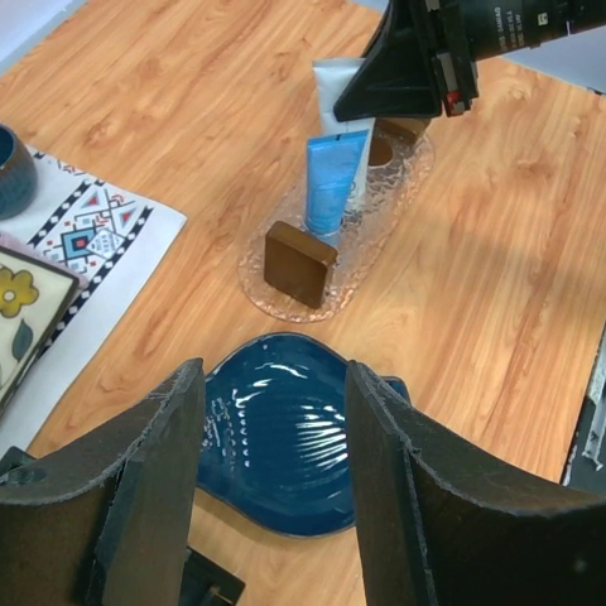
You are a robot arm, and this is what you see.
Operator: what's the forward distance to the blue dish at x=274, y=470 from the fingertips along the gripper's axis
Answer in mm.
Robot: 87
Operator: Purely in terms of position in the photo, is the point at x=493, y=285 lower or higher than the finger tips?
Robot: higher
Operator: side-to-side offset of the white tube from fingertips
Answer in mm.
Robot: right 39
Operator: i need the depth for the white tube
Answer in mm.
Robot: 381
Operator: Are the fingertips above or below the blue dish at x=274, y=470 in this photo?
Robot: above
